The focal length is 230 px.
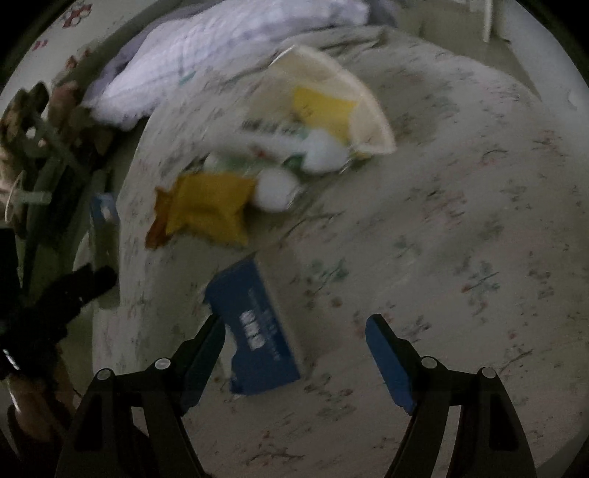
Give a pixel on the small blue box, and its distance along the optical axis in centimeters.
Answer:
[254,327], 14.8 centimeters

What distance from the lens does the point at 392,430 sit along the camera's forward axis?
12.0cm

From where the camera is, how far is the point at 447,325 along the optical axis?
0.131 metres

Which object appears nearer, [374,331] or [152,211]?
[374,331]

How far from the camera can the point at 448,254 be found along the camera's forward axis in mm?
143

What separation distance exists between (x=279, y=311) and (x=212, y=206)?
99 mm

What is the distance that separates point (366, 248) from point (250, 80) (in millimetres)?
302

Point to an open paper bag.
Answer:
(331, 110)

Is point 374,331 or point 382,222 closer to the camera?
point 374,331

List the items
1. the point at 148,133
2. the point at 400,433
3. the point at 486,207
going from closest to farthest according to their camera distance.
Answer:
the point at 400,433
the point at 486,207
the point at 148,133

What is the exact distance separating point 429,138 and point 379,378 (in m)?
0.216

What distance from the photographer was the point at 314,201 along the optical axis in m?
0.182

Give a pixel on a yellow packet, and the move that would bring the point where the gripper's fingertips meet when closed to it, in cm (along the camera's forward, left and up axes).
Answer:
(210, 206), offset (4.5, 7.2, 8.0)

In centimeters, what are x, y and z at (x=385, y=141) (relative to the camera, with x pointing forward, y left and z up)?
(13.1, -6.1, 8.0)

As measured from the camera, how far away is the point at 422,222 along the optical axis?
155 millimetres

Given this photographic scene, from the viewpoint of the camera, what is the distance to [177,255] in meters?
0.211

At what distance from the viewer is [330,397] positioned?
5.50 inches

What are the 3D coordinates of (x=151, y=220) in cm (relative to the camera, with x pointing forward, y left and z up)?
(24.2, 18.3, 4.9)

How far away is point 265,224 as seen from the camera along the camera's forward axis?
0.618 feet

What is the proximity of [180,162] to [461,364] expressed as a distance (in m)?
0.365
